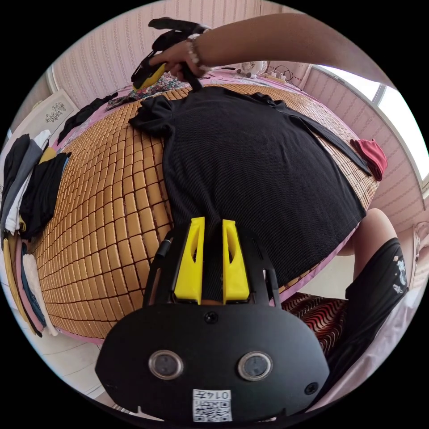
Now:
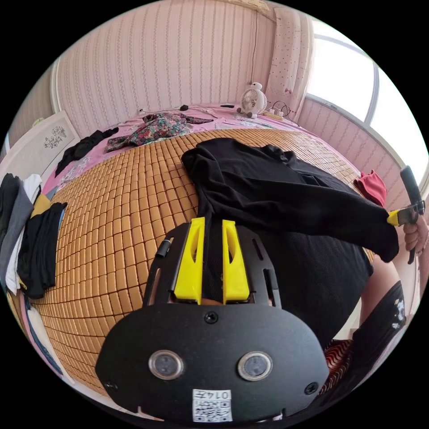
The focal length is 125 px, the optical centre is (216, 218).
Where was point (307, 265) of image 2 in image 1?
[280, 172]
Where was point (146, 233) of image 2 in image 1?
[136, 148]
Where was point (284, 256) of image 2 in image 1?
[255, 160]
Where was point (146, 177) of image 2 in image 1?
hidden
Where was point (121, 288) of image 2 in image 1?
[107, 188]
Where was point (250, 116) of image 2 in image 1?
[249, 76]
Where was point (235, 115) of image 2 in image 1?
[234, 74]
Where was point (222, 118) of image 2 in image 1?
[220, 76]
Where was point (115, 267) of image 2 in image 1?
[107, 175]
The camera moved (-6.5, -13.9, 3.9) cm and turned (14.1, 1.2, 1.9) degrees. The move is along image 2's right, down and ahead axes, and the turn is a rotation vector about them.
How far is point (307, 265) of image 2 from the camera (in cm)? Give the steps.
In image 1: (280, 172)
Lens distortion: too large to triangulate
Estimated depth ≈ 21.2 cm
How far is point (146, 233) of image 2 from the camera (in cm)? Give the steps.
In image 1: (136, 148)
Lens distortion: too large to triangulate
Estimated depth ≈ 24.5 cm
